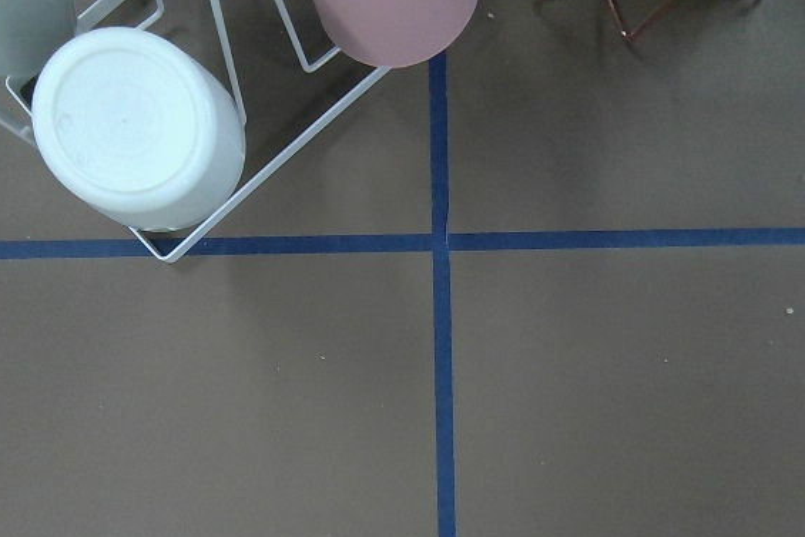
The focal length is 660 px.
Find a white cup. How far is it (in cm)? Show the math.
Pixel: (138, 128)
Edge pixels: (86, 201), (190, 57)
Span in pixels = √((190 - 86)² + (201 - 57)²) = 178 px
Real span ≈ 5.6 cm
Distance = focal length · real span / span in pixels = 660 · 5.6 / 178 = 20.8 cm
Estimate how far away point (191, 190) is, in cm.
21.9
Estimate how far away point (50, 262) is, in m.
0.36
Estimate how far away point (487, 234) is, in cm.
36.7
